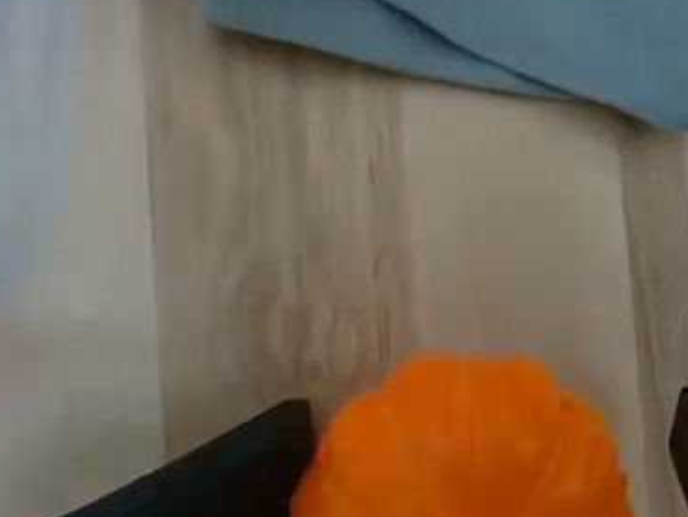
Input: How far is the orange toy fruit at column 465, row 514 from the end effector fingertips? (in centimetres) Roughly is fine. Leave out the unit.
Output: 3
